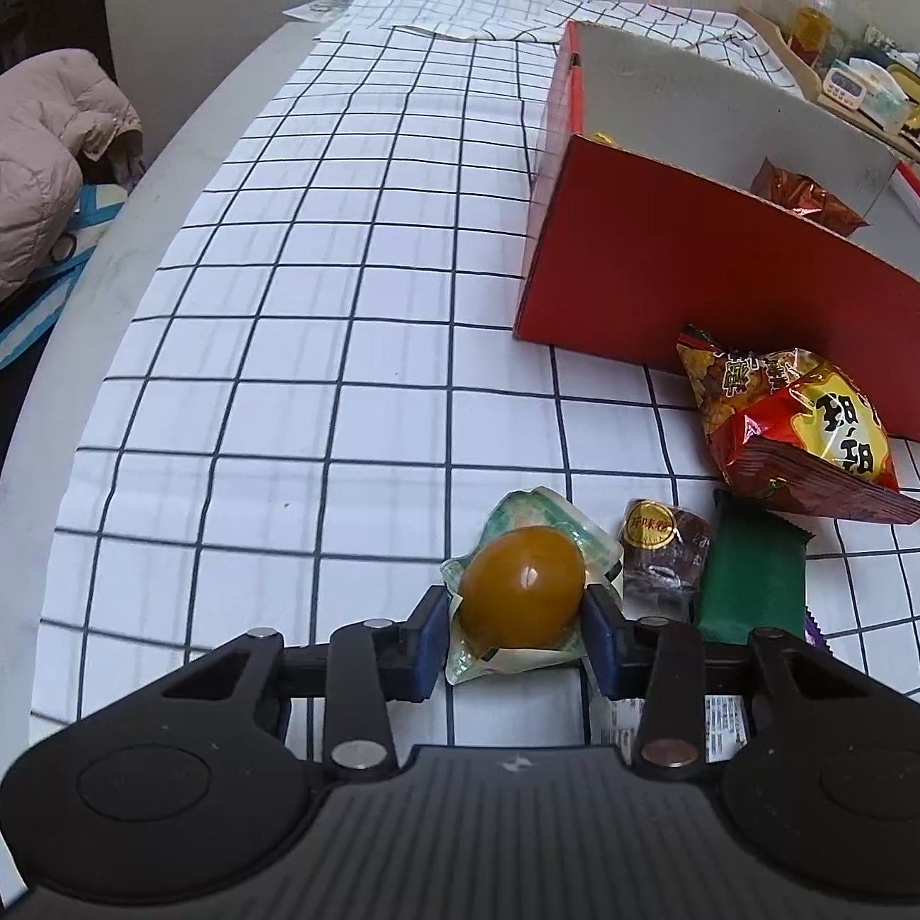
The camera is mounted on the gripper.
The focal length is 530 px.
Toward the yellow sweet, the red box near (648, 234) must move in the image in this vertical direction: down.
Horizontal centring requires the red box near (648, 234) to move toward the left.
